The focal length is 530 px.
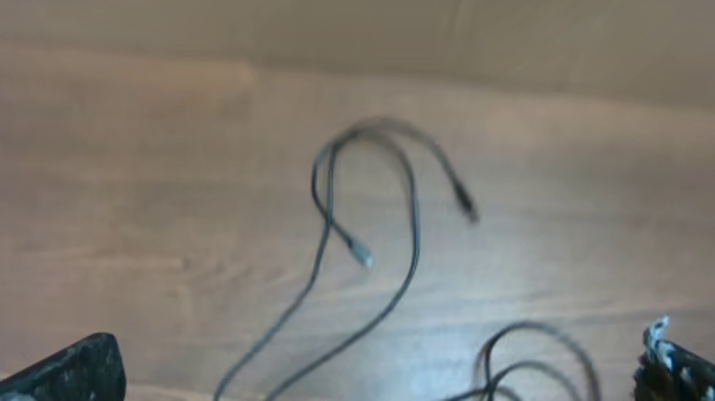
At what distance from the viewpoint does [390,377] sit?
1.667 feet

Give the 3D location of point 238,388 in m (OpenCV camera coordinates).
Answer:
(-0.110, 0.175, 0.504)

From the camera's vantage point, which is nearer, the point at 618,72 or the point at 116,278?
the point at 116,278

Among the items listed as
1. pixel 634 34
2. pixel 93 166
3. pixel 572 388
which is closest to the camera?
pixel 572 388

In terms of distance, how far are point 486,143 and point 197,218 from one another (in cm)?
33.4

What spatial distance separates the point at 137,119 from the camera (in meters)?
0.62

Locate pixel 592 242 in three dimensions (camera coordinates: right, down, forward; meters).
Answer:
(0.255, 0.046, 0.561)

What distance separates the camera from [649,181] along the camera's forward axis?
590 millimetres

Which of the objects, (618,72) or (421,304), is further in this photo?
(618,72)

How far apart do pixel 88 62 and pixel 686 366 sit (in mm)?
713

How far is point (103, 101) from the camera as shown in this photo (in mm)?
630

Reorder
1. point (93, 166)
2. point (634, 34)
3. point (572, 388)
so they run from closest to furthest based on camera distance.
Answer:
point (572, 388) < point (634, 34) < point (93, 166)

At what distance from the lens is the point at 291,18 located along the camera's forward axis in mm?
580

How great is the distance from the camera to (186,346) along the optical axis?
51.9 centimetres

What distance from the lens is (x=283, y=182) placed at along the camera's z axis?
58.8 cm

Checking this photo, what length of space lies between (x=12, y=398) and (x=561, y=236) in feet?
1.84

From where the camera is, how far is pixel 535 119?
62.3cm

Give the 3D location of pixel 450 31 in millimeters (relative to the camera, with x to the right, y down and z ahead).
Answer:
(103, -186, 569)

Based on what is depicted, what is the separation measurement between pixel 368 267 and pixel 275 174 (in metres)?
0.15

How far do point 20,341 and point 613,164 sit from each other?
2.126 feet

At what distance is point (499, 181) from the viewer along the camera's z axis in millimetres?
590

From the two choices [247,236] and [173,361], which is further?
[247,236]

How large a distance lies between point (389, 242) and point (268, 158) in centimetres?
16.7
